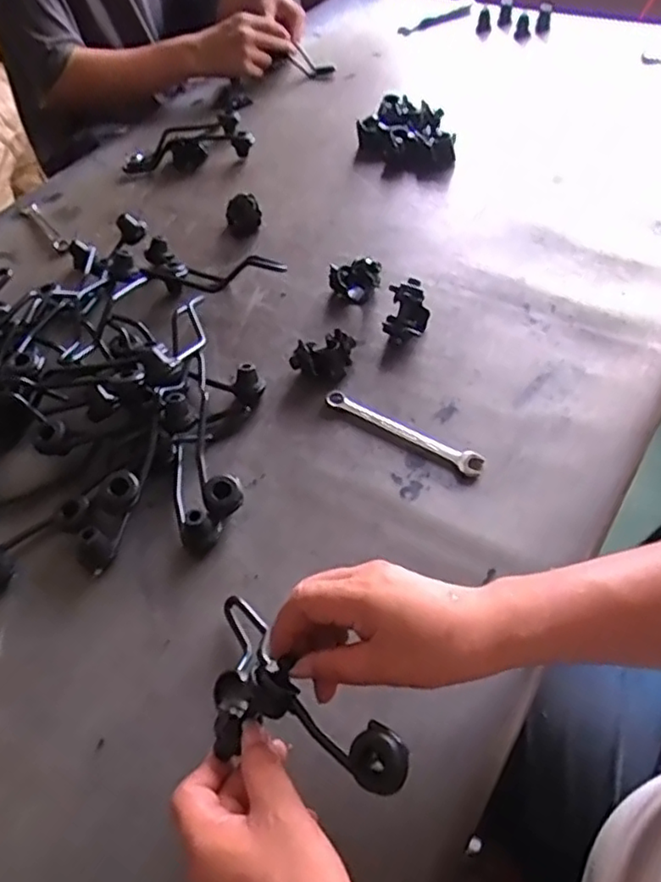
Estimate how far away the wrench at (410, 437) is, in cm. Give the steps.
Opposite edges: (324, 400), (482, 471)
Actual size across the view ≈ 16.4 cm
Apparent size = √((482 − 324)² + (471 − 400)²) = 173 px
Focal length ≈ 630 px
Distance = focal length × actual size ÷ apparent size = 630 × 16.4 ÷ 173 = 59.7 cm
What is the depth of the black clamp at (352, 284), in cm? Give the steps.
Opposite edges: (328, 281), (380, 281)
Actual size across the view ≈ 5.8 cm
Apparent size = 380 − 328 = 52 px
Distance = focal length × actual size ÷ apparent size = 630 × 5.8 ÷ 52 = 70.3 cm
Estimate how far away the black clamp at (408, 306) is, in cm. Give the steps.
Opposite edges: (407, 280), (406, 342)
Actual size across the view ≈ 6.5 cm
Apparent size = √((407 − 406)² + (342 − 280)²) = 62 px
Distance = focal length × actual size ÷ apparent size = 630 × 6.5 ÷ 62 = 66.0 cm
